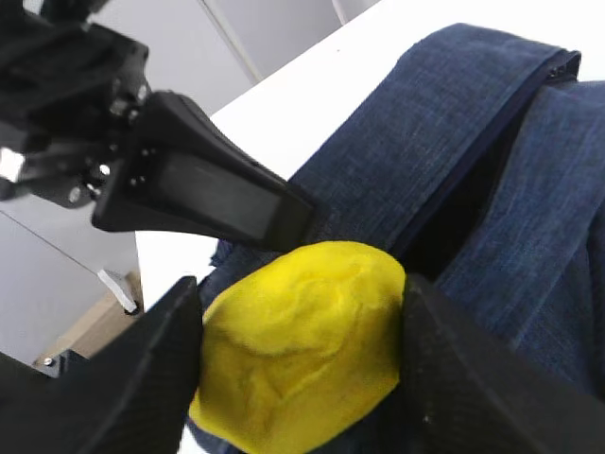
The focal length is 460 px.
[request] Camera distance of the point at (160, 276)? Reply in plain English.
[reply] I'd say 492 mm.
[request] is the point at (232, 54) behind the point at (576, 169) depth-wise
True or false?
[reply] true
[request] Depth reading at the point at (67, 280)? Reply in plain English.
[reply] 1640 mm or so.
